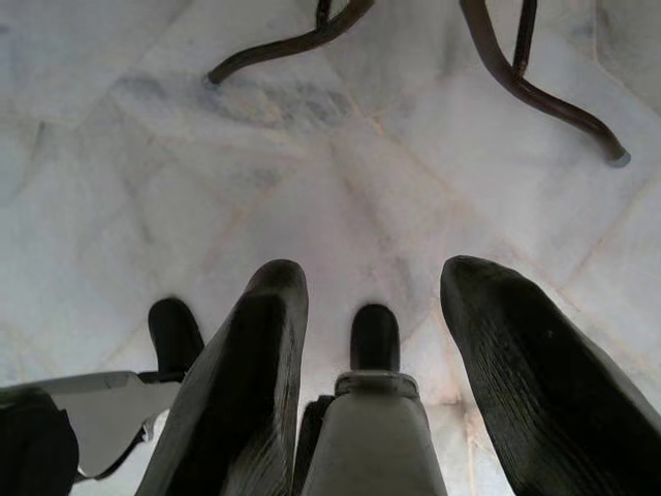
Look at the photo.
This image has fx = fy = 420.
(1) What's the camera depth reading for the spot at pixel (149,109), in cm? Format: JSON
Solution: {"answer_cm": 69.0}
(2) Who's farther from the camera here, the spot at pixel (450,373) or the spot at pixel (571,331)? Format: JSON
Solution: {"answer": "spot at pixel (450,373)"}
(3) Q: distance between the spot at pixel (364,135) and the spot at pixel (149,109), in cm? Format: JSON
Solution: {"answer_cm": 36.1}
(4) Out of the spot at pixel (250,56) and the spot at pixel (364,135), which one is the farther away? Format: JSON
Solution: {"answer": "spot at pixel (364,135)"}
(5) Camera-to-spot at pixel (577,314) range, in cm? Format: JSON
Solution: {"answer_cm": 61.4}
